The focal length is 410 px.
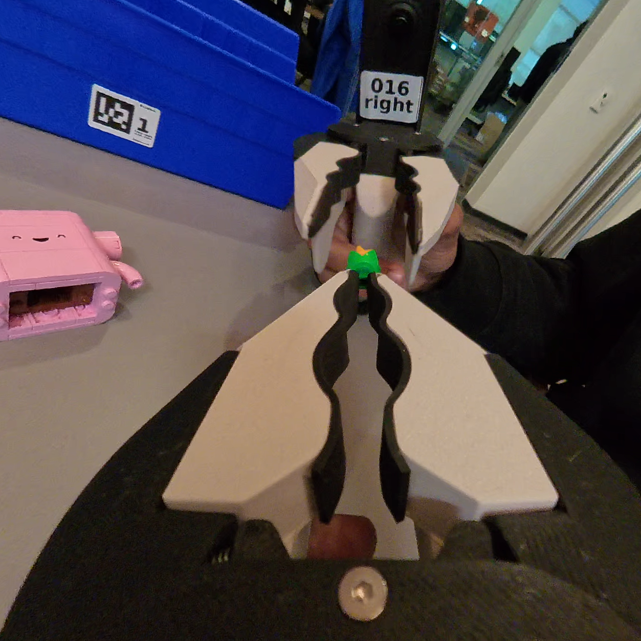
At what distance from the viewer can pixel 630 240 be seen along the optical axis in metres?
0.340

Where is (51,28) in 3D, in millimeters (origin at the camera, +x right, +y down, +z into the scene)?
(-152, -170, 257)

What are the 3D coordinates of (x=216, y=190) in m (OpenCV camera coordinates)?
(-0.082, -0.109, 0.352)

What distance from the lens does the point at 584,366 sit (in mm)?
357

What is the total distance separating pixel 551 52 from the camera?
2.998m

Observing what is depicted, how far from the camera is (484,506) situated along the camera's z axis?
0.202ft

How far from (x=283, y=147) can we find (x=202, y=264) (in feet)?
0.396

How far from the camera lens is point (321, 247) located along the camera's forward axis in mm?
218

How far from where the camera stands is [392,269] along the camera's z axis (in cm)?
25.7

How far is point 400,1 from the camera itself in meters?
0.215

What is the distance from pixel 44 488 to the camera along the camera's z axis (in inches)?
6.30

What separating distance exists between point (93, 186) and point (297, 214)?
0.614ft

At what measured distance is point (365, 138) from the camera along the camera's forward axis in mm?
236

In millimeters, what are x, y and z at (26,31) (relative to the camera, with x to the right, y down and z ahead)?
(-165, -167, 257)
